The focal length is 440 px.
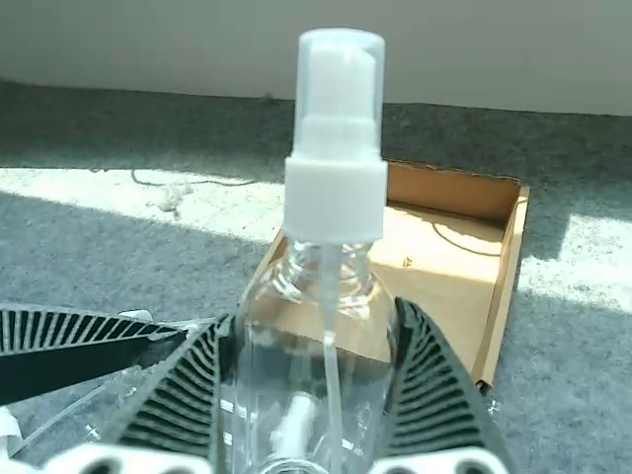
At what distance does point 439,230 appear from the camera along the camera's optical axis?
34.3 cm

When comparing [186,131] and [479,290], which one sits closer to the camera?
[479,290]

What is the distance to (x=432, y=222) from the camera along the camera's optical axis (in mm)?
348

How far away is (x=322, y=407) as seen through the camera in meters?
0.108

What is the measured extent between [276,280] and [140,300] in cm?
26.3

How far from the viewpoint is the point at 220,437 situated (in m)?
0.086

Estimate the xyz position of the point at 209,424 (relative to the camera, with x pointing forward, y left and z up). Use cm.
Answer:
(8.7, 2.3, -3.6)

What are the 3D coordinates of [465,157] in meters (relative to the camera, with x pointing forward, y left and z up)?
(0.393, -0.122, 0.071)

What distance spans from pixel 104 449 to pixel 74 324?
81mm

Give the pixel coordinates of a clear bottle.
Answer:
(301, 396)

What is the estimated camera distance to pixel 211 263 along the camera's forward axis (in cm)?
35.5

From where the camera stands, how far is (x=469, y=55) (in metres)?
0.400

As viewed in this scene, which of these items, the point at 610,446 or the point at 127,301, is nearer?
the point at 610,446

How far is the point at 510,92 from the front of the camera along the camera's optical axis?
41.4cm

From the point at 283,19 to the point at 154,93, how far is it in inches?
8.05

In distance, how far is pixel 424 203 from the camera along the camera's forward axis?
14.11 inches

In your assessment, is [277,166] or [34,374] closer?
[34,374]

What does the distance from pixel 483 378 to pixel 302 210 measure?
0.555 feet
